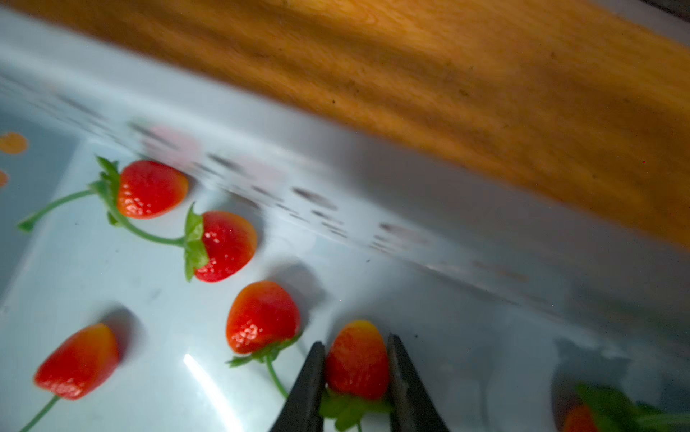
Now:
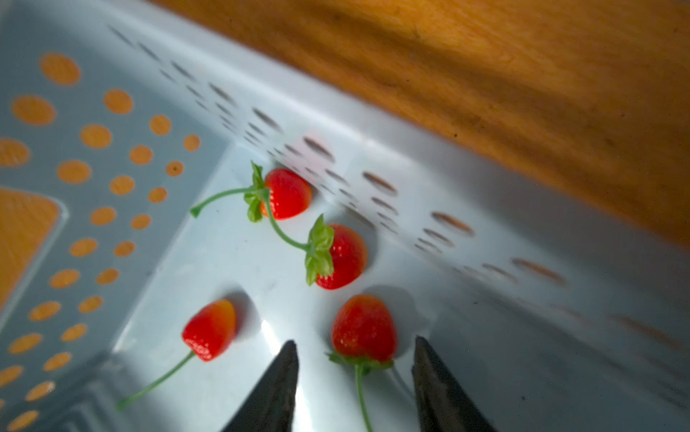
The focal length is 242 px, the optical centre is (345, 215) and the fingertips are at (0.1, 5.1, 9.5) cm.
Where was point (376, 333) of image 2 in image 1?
[279, 316]
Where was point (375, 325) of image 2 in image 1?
[276, 309]
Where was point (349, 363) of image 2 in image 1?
[256, 358]
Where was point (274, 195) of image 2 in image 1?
[133, 192]
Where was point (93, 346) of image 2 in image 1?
out of view
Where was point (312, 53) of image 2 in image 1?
[170, 25]
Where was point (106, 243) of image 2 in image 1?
out of view
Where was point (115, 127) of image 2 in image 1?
out of view
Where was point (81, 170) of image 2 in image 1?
out of view
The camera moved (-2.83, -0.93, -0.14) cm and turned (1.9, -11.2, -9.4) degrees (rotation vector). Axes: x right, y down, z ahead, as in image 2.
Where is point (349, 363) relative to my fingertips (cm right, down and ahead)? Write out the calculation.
Match in image 1: (256, 358)
Lens distortion: small
Without the rotation = (256, 358) rotated by (-1.9, 11.2, 9.4) degrees = (284, 348)
Disparity in x = 284 - 349 = -65 px
Pixels from centre = 284 - 345 = -61 px
Depth = (focal length · move right - pixels from centre · move ahead) / disparity = (242 · (-2.83) - (-61) · (-0.14)) / (-65) = (-684.86 - 8.54) / (-65) = -693.4 / (-65) = 10.7 cm
Right of the camera ≈ 0.1 cm
Down from the camera ≈ 6.1 cm
Offset = (right, down, depth) - fingertips = (0.1, 6.1, 10.7) - (0.1, 5.1, 9.5) = (0.0, 1.0, 1.2) cm
Between the fingers? maybe
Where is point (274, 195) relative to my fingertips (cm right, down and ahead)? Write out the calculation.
Match in image 1: (133, 192)
Lens distortion: small
Without the rotation = (133, 192) rotated by (-1.9, 11.2, 9.4) degrees = (210, 176)
Disparity in x = 210 - 274 = -64 px
Pixels from centre = 210 - 345 = -135 px
Depth = (focal length · move right - pixels from centre · move ahead) / disparity = (242 · (-2.83) - (-135) · (-0.14)) / (-64) = (-684.86 - 18.9) / (-64) = -703.76 / (-64) = 11.0 cm
Right of the camera = (x - centre x) · depth / focal length = (274 - 345) · 11.0 / 242 = -3.2 cm
Down from the camera = (y - centre y) · depth / focal length = (195 - 215) · 11.0 / 242 = -0.9 cm
Offset = (right, down, depth) - fingertips = (-3.2, -0.9, 11.0) - (0.1, 5.1, 9.5) = (-3.3, -6.0, 1.5) cm
Between the fingers? no
